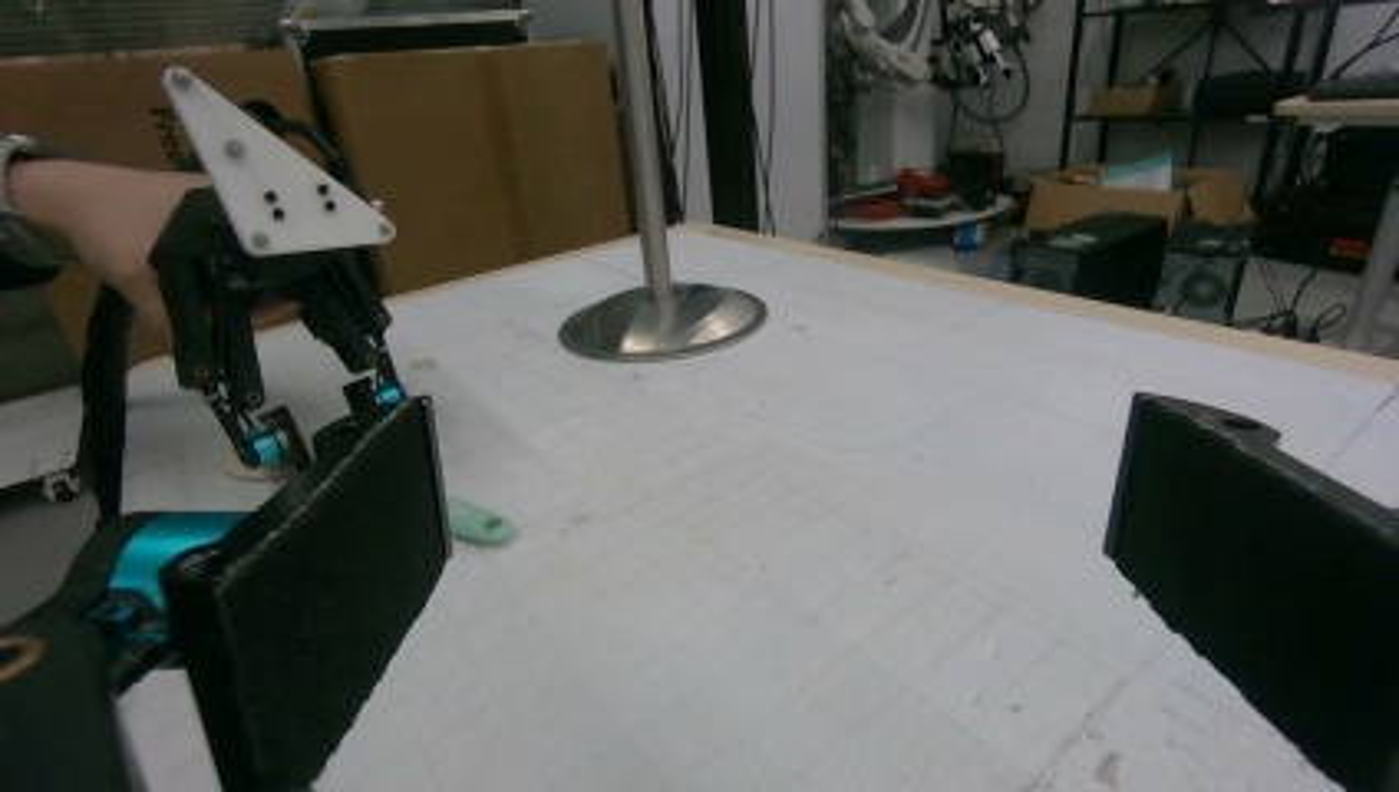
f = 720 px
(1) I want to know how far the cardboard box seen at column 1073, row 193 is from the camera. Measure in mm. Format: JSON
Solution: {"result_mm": 2409}
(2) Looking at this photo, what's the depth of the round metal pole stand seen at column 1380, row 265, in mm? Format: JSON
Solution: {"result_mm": 1518}
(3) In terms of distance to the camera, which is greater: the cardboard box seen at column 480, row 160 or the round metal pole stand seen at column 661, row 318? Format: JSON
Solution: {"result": "cardboard box"}
